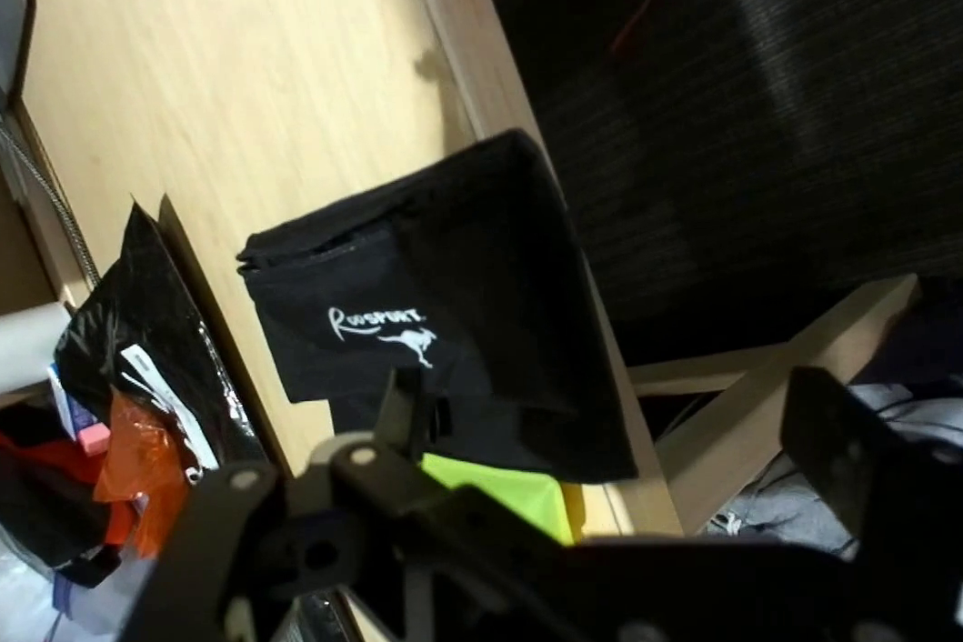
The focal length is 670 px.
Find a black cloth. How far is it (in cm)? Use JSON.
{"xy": [425, 275], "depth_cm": 19.6}
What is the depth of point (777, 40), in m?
0.840
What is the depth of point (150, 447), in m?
0.531
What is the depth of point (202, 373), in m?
0.386
